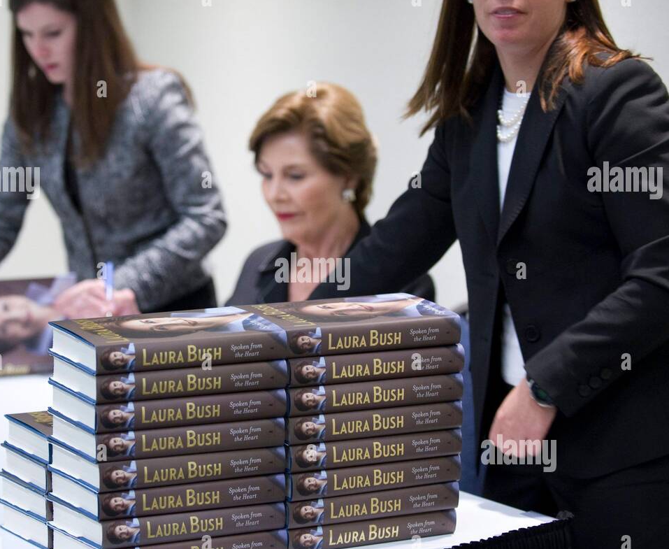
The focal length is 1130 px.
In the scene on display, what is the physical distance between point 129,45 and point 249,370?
6.68 ft

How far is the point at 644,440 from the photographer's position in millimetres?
1756

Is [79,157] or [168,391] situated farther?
[79,157]

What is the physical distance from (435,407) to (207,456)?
332 millimetres

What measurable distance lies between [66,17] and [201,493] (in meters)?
2.08

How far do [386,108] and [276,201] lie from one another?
1.33 metres

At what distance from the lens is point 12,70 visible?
10.8ft

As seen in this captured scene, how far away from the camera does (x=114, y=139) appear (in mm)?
3222

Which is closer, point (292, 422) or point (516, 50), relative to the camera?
point (292, 422)

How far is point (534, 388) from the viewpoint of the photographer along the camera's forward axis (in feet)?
5.63

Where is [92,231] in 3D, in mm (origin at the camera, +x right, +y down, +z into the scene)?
(-725, -128, 3378)

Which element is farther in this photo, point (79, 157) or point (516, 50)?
point (79, 157)

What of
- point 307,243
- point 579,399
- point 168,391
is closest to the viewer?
point 168,391

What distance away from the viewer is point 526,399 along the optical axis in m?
1.73

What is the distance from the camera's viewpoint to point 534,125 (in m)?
1.83

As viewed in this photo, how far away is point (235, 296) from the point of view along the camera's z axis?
3040 millimetres

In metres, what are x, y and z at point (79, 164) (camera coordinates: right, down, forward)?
(-0.73, -0.32, 3.24)

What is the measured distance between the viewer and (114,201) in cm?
328

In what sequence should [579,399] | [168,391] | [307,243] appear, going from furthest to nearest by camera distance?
[307,243] → [579,399] → [168,391]

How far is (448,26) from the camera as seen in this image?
201cm

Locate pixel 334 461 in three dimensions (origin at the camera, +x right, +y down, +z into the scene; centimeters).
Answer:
(0, 25, 150)

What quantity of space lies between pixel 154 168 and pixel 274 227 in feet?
5.96

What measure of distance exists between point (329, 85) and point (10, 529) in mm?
1650
